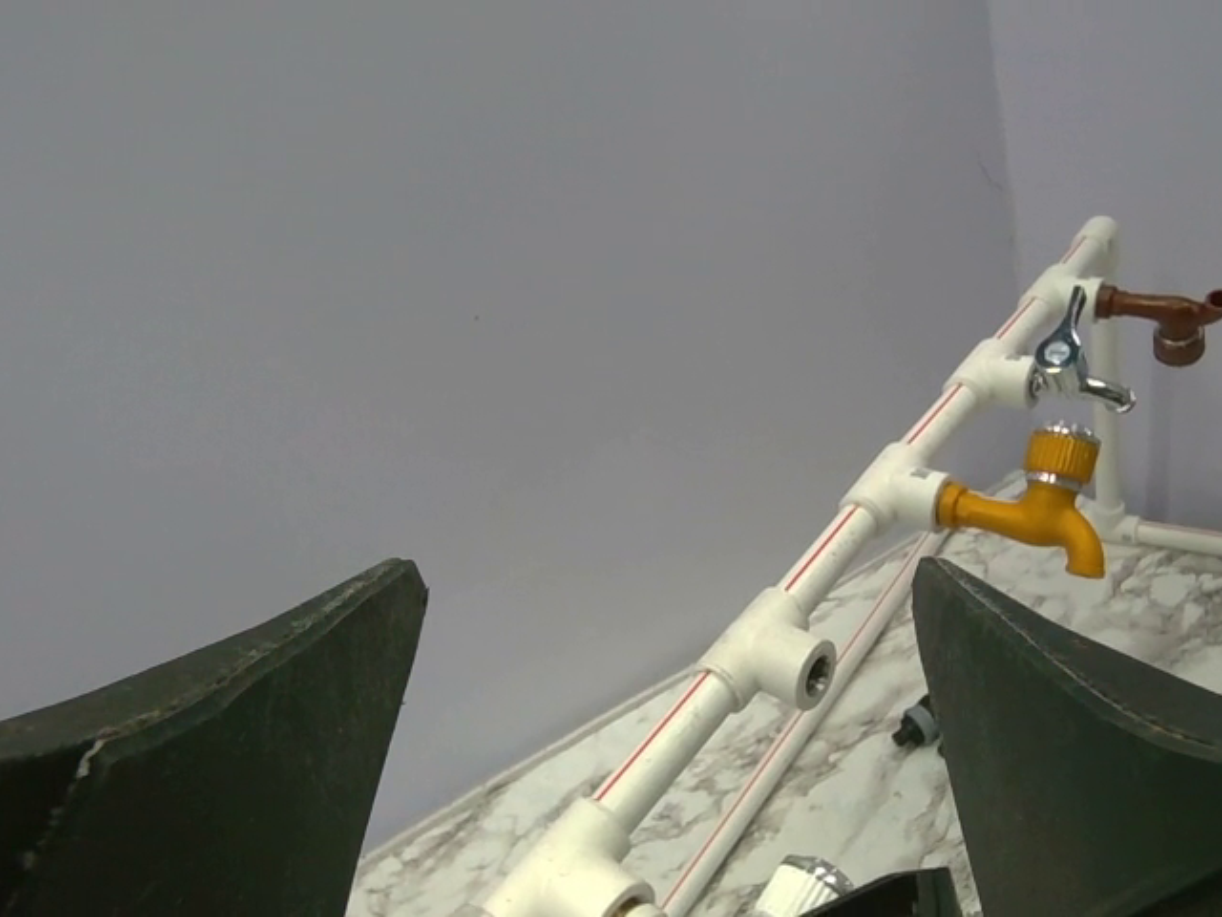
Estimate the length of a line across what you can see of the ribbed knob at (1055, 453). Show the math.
Real size ≈ 3.7 cm
Opposite edges: (1027, 447), (1094, 462)
Apparent size = √((1094 - 1027)² + (462 - 447)²) = 69 px
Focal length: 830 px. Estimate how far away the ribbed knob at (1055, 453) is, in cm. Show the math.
Distance from the camera = focal length × real size / apparent size = 830 × 3.7 / 69 = 44.5 cm
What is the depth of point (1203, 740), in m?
0.069
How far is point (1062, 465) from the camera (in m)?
0.462
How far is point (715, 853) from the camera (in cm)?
76.1
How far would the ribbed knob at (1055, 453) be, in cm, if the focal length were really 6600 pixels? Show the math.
Distance from the camera = focal length × real size / apparent size = 6600 × 3.7 / 69 = 353.9 cm
